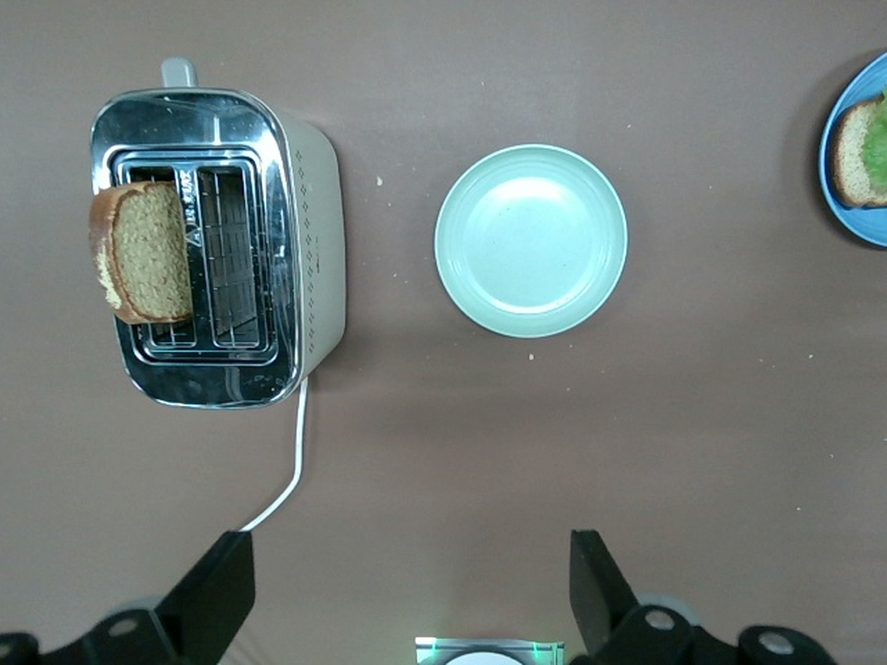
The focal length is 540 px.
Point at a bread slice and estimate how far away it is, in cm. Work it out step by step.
Location: (136, 229)
Edges: (131, 184), (146, 322)
Size in the image = √((146 − 131)² + (322 − 184)²) = 139 px
True size ≈ 9.9 cm
Depth = focal length × true size / size in the image = 540 × 9.9 / 139 = 38.5 cm
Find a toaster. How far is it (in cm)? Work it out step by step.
Location: (254, 172)
Edges: (204, 88), (244, 406)
Size in the image = √((244 − 204)² + (406 − 88)²) = 321 px
True size ≈ 24.4 cm
Depth = focal length × true size / size in the image = 540 × 24.4 / 321 = 41.0 cm
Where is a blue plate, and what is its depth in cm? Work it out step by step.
Location: (531, 238)
Edges: (435, 241), (627, 241)
Size in the image = 627 − 435 = 192 px
True size ≈ 19.8 cm
Depth = focal length × true size / size in the image = 540 × 19.8 / 192 = 55.7 cm
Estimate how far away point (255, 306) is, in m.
0.420
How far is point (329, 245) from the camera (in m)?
0.511
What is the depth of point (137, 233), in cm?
38.6
